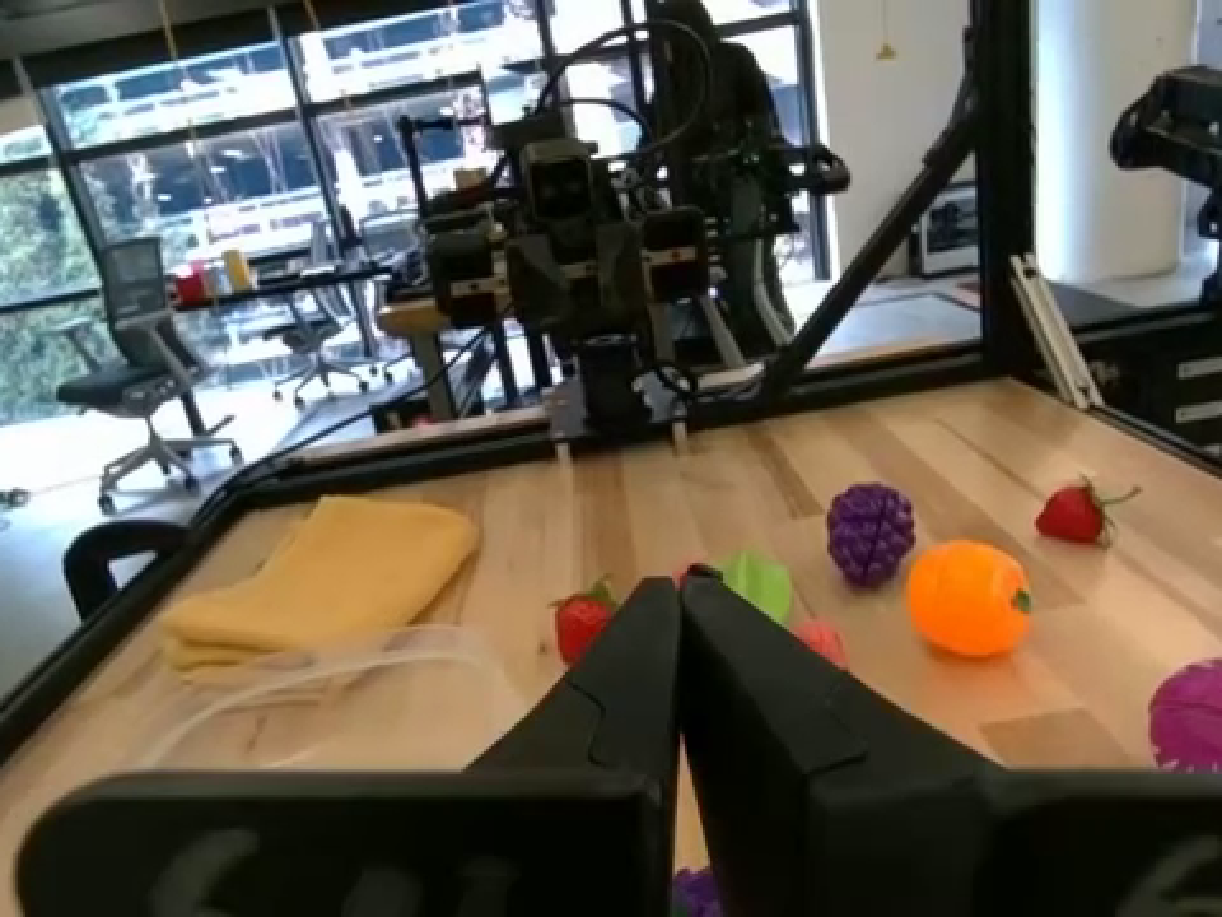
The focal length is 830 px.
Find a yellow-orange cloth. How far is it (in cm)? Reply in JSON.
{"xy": [357, 571], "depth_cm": 53.0}
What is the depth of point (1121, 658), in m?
0.367
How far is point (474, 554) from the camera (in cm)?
59.6
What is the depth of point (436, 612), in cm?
52.5
